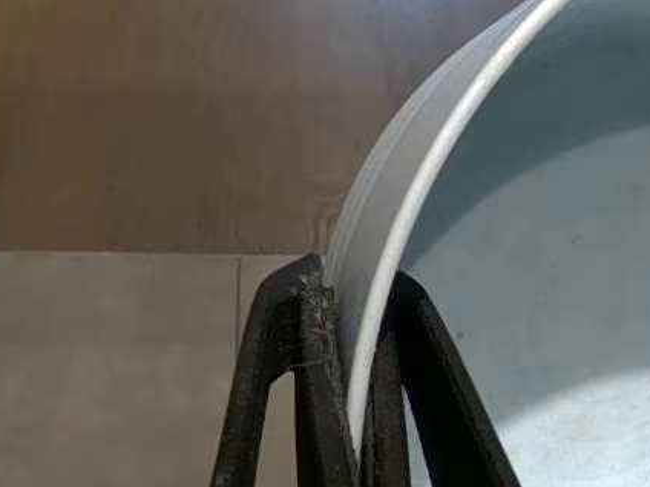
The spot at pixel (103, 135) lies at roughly 127 cm from the camera.
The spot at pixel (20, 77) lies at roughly 134 cm from the camera.
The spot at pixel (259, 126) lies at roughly 131 cm from the camera.
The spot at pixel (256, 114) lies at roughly 133 cm from the camera.
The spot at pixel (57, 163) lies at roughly 122 cm from the camera.
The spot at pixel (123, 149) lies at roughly 125 cm from the camera.
